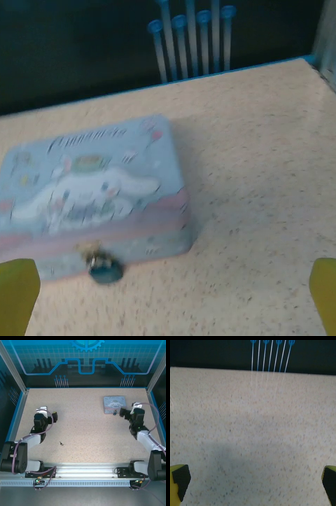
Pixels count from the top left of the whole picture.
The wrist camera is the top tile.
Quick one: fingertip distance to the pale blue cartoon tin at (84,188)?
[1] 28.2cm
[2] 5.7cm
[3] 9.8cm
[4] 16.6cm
4

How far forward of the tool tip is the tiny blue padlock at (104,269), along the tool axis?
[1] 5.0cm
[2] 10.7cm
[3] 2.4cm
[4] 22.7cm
2

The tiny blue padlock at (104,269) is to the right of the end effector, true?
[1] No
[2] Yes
1

